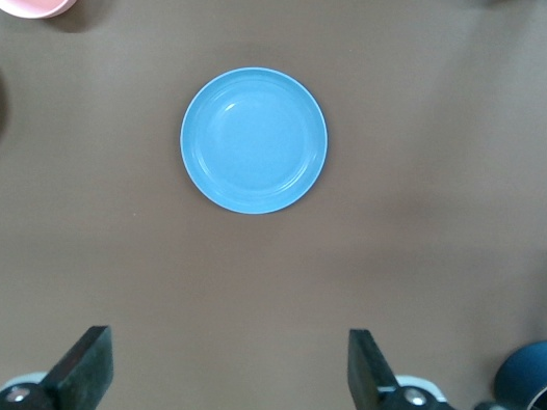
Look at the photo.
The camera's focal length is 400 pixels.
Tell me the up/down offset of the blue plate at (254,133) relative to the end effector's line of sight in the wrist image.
up by 3.8 in
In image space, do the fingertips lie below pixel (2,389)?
no
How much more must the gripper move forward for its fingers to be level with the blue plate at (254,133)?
around 16.3 in
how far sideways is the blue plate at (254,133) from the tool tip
right by 0.2 in
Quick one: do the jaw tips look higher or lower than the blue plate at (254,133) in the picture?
lower
